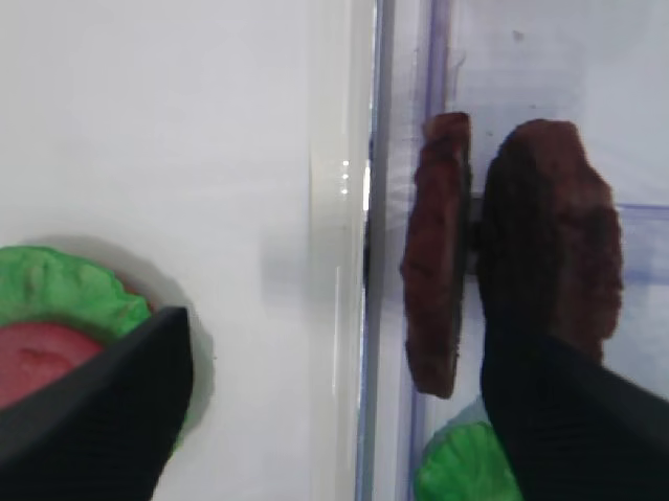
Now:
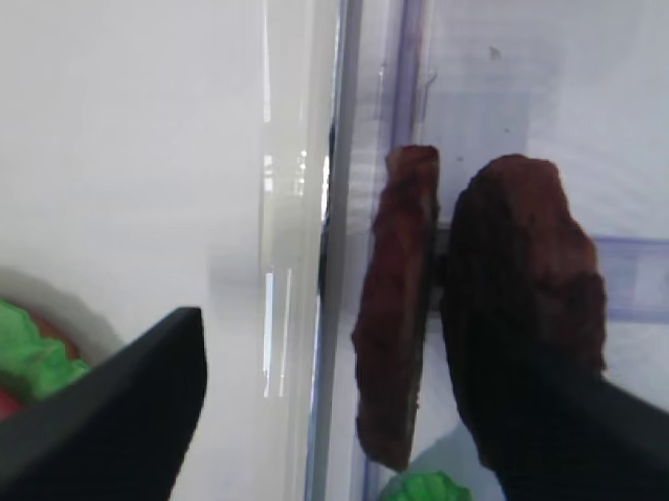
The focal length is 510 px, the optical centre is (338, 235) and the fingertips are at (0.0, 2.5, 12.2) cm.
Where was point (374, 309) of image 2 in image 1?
[418, 243]
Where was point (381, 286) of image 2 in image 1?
[424, 223]
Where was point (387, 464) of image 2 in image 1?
[433, 392]
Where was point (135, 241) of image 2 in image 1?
[200, 213]
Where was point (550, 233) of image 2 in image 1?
[570, 177]
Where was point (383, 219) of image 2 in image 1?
[423, 170]
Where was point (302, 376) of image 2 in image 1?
[350, 353]
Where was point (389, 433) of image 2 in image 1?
[435, 351]
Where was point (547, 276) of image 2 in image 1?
[568, 210]
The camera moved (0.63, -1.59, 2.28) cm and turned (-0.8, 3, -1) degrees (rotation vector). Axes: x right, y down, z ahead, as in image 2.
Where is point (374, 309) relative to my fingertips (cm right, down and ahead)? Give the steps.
Match in image 1: (418, 243)
Lens distortion: small
Corrected for the turn = (418, 243) rotated by (0.8, -3, 1) degrees = (391, 237)
Disparity in y = 237 - 309 = -72 px
Pixels from centre = 237 - 235 = 2 px
Depth = (focal length * move down - pixels from centre * move ahead) / disparity = (510 * (-1.59) - 2 * 2.28) / (-72) = (-810.9 - 4.56) / (-72) = -815.46 / (-72) = 11.3 cm
Right of the camera = (x - centre x) * depth / focal length = (374 - 338) * 11.3 / 510 = 0.8 cm
Down from the camera = (y - centre y) * depth / focal length = (309 - 235) * 11.3 / 510 = 1.6 cm
Offset = (right, down, depth) - fingertips = (0.8, 1.6, 11.3) - (0.0, 2.5, 12.2) = (0.8, -0.9, -0.9) cm
Between the fingers? maybe
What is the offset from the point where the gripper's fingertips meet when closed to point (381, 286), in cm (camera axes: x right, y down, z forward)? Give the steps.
Match in image 1: (424, 223)
Lens distortion: small
Corrected for the turn = (424, 223) rotated by (0.8, -3, 1) degrees = (397, 217)
Disparity in y = 217 - 286 = -69 px
Pixels from centre = 217 - 235 = -18 px
Depth = (focal length * move down - pixels from centre * move ahead) / disparity = (510 * (-1.59) - (-18) * 2.28) / (-69) = (-810.9 - (-41.04)) / (-69) = -769.86 / (-69) = 11.2 cm
Right of the camera = (x - centre x) * depth / focal length = (381 - 338) * 11.2 / 510 = 0.9 cm
Down from the camera = (y - centre y) * depth / focal length = (286 - 235) * 11.2 / 510 = 1.1 cm
Offset = (right, down, depth) - fingertips = (0.9, 1.1, 11.2) - (0.0, 2.5, 12.2) = (0.9, -1.4, -1.0) cm
Between the fingers? maybe
